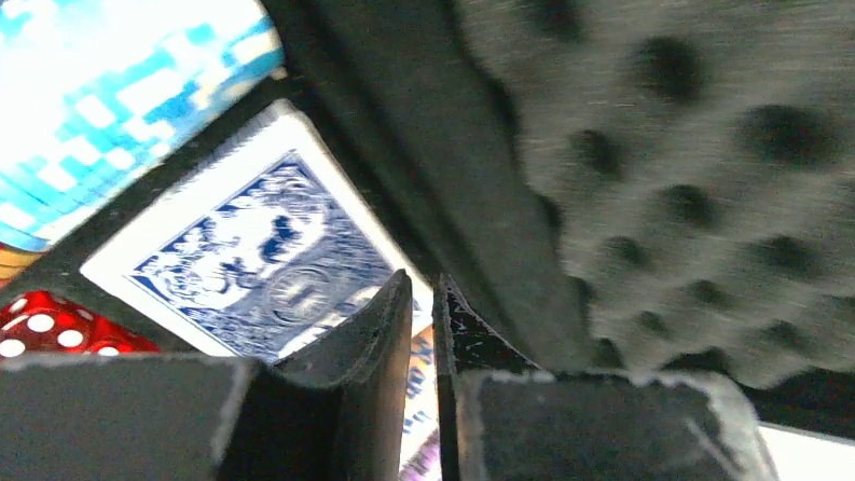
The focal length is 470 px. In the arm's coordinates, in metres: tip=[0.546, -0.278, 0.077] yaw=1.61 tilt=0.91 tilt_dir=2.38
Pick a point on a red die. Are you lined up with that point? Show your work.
Red die: at (41, 324)
Going straight down, the gripper lands at: (380, 259)
Error right in the picture ≈ -0.093 m
Error up in the picture ≈ 0.006 m, ignoring height (the point only appears below the landing spot because of the viewpoint)
Picture right, in the arm's axes = (cos(yaw), sin(yaw)) = (cos(1.61), sin(1.61)) = (-0.039, 0.999)
Picture up, in the arm's axes = (-sin(yaw), cos(yaw)) = (-0.999, -0.039)
Move = error right × picture right + error up × picture up = -0.093 × (-0.039, 0.999) + 0.006 × (-0.999, -0.039) = (-0.002, -0.093) m
Target = tip + move = (0.546, -0.278) + (-0.002, -0.093) = (0.544, -0.371) m
Distance to move = √((-0.002)² + (-0.093)²) = 0.093 m
Lined up (within 0.02 m)? 0.093 ≥ 0.02, so no
